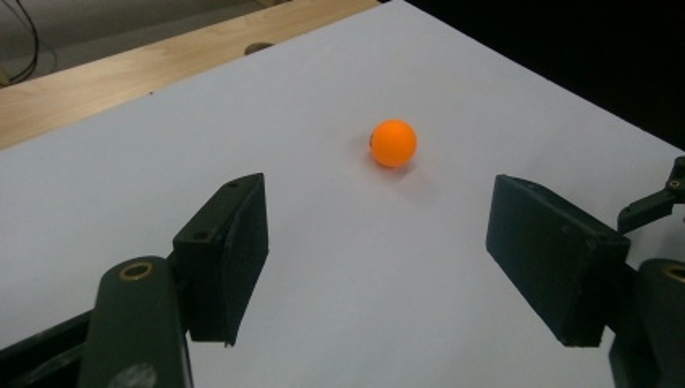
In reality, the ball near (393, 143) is 4 cm wide.
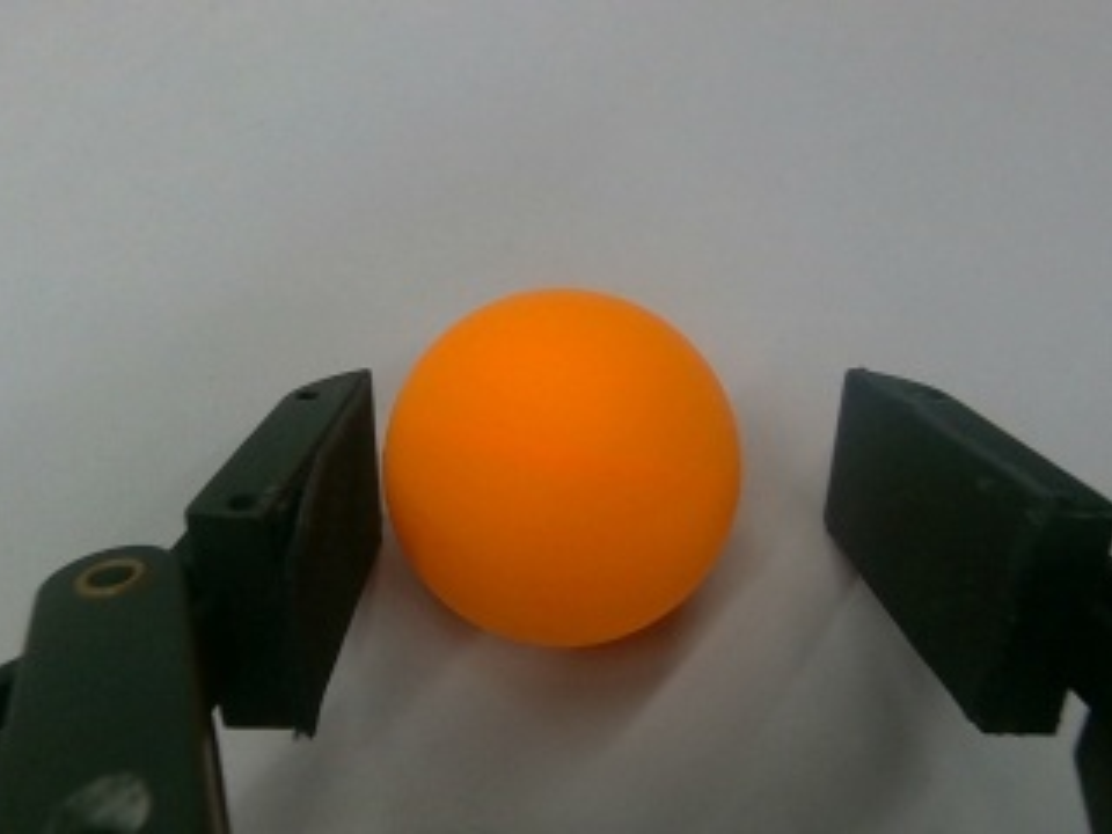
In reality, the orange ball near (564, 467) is 4 cm wide.
